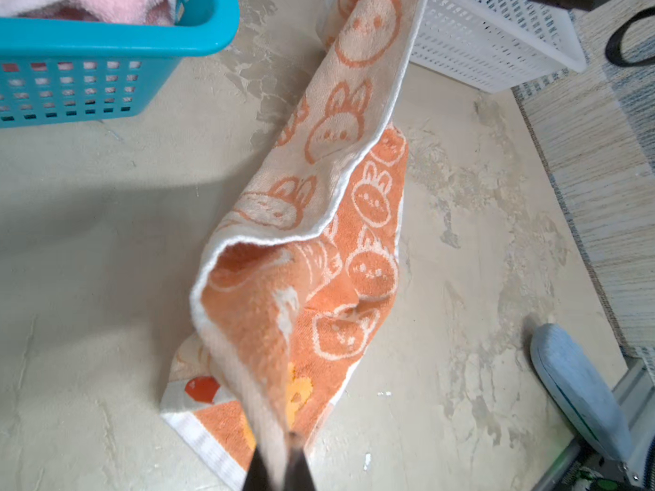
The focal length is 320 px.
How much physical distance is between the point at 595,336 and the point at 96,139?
667 millimetres

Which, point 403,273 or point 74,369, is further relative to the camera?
point 403,273

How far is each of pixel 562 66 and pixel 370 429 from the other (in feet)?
1.60

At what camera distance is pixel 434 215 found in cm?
39.0

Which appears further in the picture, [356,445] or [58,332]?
[356,445]

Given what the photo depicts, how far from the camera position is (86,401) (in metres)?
0.16

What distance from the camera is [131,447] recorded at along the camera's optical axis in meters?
0.17

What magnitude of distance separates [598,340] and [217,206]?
1.909 feet

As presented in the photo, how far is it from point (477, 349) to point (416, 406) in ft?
0.36

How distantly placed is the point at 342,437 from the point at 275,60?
1.056 feet

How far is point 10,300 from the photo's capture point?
0.15 meters

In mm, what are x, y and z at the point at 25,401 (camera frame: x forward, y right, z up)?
(147, -159, -78)

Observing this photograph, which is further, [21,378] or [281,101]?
[281,101]

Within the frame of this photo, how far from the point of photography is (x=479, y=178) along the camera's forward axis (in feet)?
1.54

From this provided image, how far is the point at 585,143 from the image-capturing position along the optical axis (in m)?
0.60

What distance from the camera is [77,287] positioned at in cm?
17.1

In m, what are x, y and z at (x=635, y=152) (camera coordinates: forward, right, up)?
(0.558, 0.461, 0.134)

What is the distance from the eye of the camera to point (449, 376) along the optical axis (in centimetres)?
33.6

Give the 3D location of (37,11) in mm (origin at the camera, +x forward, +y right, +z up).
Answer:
(108, -115, 88)

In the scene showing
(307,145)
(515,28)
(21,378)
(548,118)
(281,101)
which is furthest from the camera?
(548,118)

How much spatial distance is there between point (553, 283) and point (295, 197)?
449 mm

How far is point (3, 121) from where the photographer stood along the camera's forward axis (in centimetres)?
15.3

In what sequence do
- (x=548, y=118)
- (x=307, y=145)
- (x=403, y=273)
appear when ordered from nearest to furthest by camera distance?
(x=307, y=145), (x=403, y=273), (x=548, y=118)
